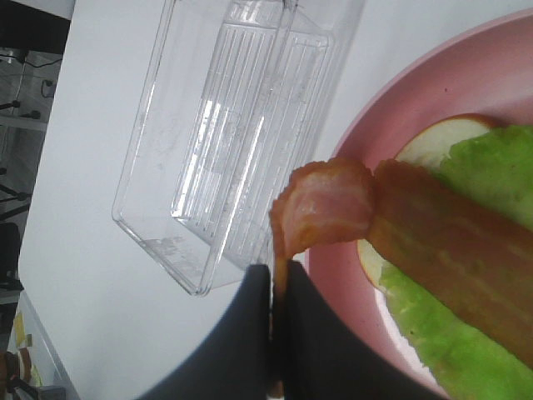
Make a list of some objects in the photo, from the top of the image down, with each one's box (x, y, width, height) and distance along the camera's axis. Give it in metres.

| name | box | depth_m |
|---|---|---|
| clear plastic container | [113, 0, 250, 295] | 0.320 |
| pink bowl | [307, 9, 226, 383] | 0.183 |
| apple slice | [357, 113, 143, 178] | 0.189 |
| green lettuce leaf | [380, 126, 153, 274] | 0.166 |

